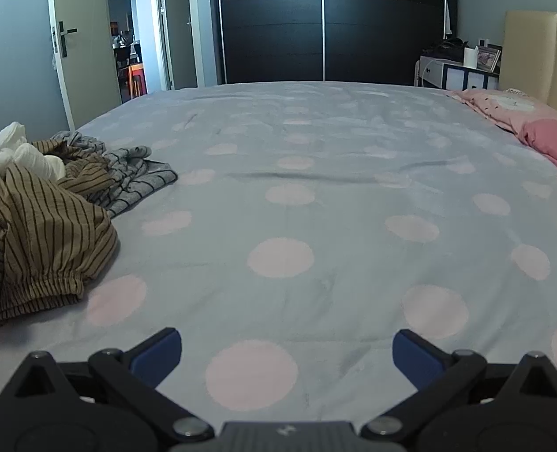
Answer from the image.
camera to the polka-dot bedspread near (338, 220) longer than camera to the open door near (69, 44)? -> No.
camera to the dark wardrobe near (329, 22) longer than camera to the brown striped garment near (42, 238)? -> Yes.
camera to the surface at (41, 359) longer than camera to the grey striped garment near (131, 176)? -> No.
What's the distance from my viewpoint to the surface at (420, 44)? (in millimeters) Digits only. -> 1991
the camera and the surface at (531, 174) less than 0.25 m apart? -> No.
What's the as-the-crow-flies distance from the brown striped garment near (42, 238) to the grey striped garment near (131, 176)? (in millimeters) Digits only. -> 256
